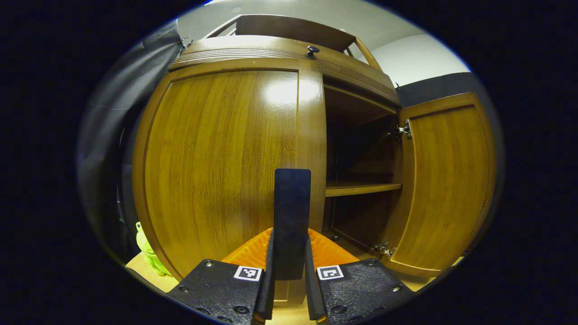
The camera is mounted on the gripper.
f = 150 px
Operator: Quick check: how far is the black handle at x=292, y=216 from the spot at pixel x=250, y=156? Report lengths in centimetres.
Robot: I get 7.2 centimetres.
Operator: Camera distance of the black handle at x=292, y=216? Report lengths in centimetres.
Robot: Estimated at 10.7 centimetres.
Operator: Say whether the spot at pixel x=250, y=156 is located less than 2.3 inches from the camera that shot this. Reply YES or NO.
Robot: NO
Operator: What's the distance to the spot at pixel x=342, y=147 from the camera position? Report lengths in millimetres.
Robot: Looks like 502 millimetres.
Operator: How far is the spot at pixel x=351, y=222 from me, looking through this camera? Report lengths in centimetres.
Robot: 43.2 centimetres.
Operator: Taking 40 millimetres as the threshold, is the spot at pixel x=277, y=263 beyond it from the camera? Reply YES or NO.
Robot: YES
